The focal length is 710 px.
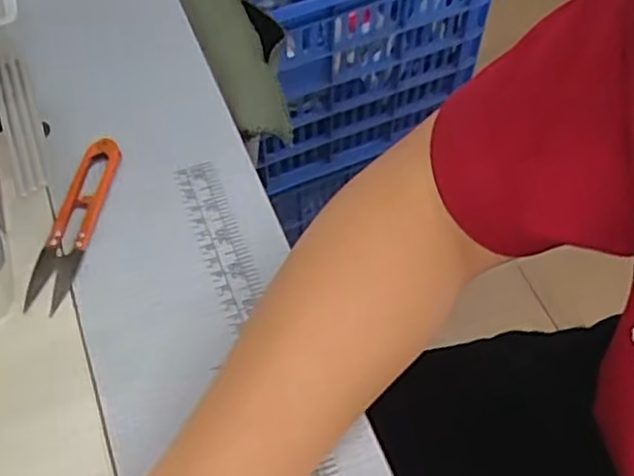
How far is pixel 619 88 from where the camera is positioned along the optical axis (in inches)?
10.98

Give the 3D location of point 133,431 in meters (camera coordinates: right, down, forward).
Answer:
(-0.093, 0.098, 0.363)

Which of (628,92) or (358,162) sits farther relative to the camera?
(358,162)

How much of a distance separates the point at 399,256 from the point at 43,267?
209mm

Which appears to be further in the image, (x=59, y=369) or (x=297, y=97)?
(x=297, y=97)

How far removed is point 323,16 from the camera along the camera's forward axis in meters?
0.81

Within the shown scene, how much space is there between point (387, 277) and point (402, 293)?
0.01m

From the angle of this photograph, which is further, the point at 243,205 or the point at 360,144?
the point at 360,144

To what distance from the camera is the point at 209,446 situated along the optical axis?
310 mm

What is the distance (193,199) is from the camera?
0.44 m

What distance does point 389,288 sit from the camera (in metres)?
0.34

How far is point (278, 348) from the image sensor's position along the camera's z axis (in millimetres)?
325

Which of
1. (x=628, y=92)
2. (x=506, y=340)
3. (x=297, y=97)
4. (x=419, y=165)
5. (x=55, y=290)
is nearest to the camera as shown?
(x=628, y=92)

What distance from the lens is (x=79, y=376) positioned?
1.241ft

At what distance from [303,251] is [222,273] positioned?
85 millimetres

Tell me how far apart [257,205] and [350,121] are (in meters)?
0.58

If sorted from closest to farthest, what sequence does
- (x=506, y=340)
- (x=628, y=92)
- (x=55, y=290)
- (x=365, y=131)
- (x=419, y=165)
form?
(x=628, y=92) → (x=419, y=165) → (x=55, y=290) → (x=506, y=340) → (x=365, y=131)

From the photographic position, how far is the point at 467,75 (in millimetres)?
1023

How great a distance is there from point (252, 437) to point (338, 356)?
0.176 feet

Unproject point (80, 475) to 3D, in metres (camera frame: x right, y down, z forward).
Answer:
(-0.115, 0.115, 0.347)

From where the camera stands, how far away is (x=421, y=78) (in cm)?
99.0

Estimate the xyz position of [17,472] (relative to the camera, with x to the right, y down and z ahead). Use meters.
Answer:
(-0.145, 0.114, 0.347)
